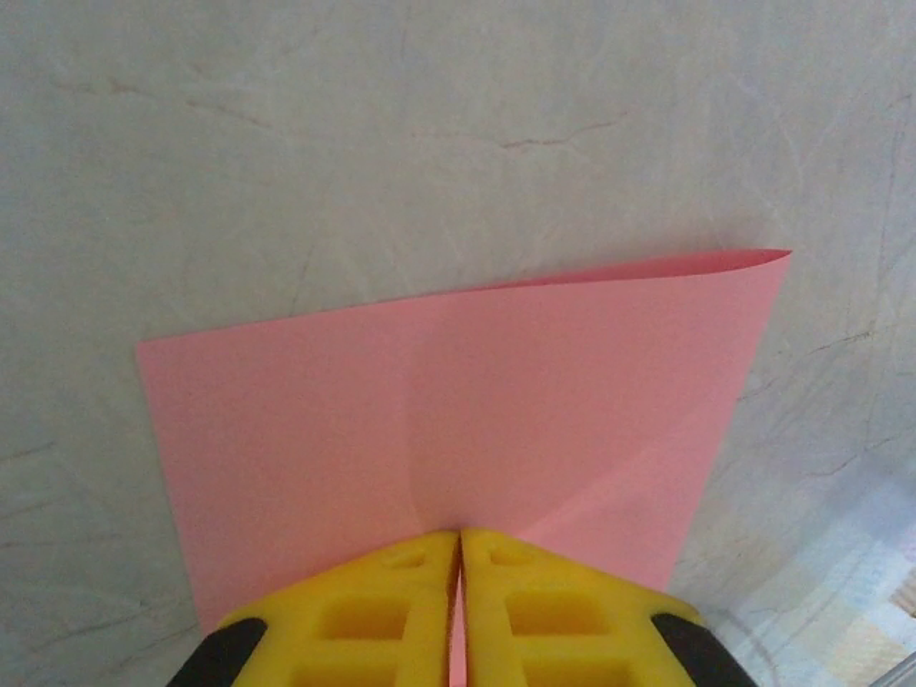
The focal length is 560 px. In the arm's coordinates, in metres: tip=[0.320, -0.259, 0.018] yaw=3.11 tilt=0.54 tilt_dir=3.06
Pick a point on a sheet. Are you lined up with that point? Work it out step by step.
Sheet: pixel (473, 388)
Going straight down, the gripper lands at: (454, 557)
Offset right in the image ≈ 0.002 m
Offset up in the image ≈ 0.033 m
Image right, in the arm's axes = (cos(yaw), sin(yaw)) = (cos(3.11), sin(3.11)) = (-1.000, 0.032)
Image up, in the arm's axes = (-sin(yaw), cos(yaw)) = (-0.032, -1.000)
Move = offset right * image right + offset up * image up = 0.002 * (-1.000, 0.032) + 0.033 * (-0.032, -1.000) = (-0.003, -0.033) m
Target = tip + move = (0.320, -0.259) + (-0.003, -0.033) = (0.317, -0.292) m
Distance to move = sqrt((-0.003)^2 + (-0.033)^2) = 0.033 m
Lined up (within 0.02 m)? 0.033 >= 0.02, so no
